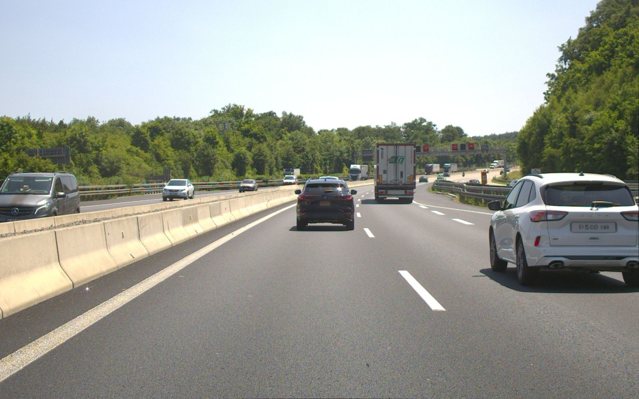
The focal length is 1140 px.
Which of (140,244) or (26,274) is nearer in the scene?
(26,274)

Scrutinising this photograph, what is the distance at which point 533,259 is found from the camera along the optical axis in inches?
641

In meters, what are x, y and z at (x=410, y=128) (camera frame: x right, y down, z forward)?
(6.06, -4.34, 74.42)

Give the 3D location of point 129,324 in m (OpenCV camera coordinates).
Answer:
(-1.97, 1.35, 11.97)

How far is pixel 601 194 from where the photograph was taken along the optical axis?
1477 centimetres

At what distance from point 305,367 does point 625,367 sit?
268 centimetres

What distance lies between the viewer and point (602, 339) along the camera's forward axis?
1092 cm

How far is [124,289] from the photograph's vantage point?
16.0 metres

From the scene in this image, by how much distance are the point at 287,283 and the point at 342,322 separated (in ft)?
14.9

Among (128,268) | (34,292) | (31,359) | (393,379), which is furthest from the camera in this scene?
(128,268)

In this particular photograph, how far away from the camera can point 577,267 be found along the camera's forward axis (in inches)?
576

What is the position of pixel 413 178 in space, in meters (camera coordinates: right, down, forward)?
(6.28, -1.08, 74.59)

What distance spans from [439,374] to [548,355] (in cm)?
141

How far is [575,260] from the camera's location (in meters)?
14.7

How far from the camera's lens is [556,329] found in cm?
1190

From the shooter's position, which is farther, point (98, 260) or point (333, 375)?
point (98, 260)

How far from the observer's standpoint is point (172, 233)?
85.1 feet

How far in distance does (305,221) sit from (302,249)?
9.32 m

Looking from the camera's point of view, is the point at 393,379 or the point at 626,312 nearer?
the point at 393,379

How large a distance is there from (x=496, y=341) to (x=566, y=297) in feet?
14.7

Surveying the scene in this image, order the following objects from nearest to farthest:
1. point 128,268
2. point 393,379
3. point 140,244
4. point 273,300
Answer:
point 393,379, point 273,300, point 128,268, point 140,244

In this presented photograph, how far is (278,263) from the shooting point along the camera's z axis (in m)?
20.9

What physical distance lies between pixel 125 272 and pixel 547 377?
426 inches
